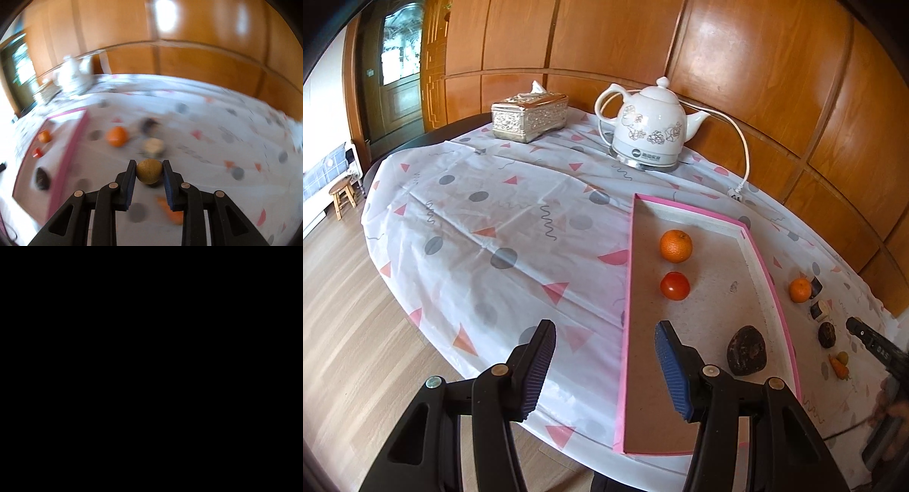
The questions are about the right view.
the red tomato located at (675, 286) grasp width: 0.03 m
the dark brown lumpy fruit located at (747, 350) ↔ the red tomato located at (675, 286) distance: 0.09 m
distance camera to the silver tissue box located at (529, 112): 0.40 m
